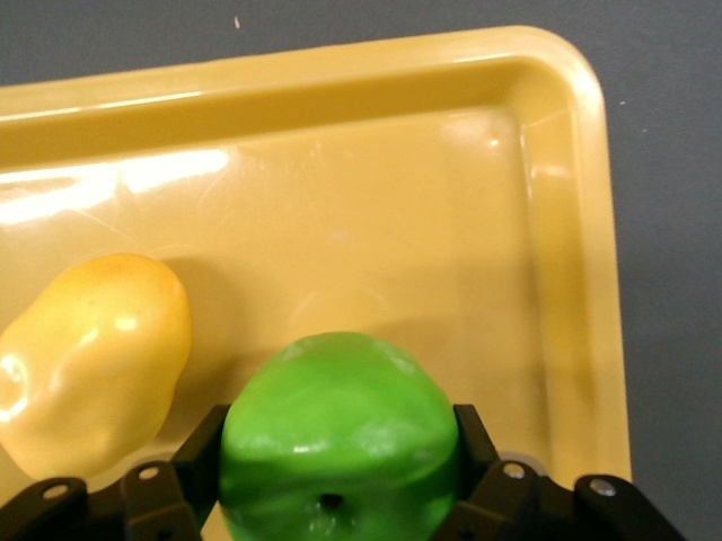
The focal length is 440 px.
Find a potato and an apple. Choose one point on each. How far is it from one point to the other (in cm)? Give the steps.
Potato: at (90, 362), depth ≈ 15.1 cm
Apple: at (337, 434), depth ≈ 12.1 cm
Gap in the image plane ≈ 8.9 cm
Depth gap = 15.1 − 12.1 = 3.0 cm
Distance = √(gap in the image plane² + depth gap²) = √(8.9² + 3.0²) = 9.4 cm
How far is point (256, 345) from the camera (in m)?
0.207
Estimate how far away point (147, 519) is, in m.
0.088
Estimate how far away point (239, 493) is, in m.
0.123
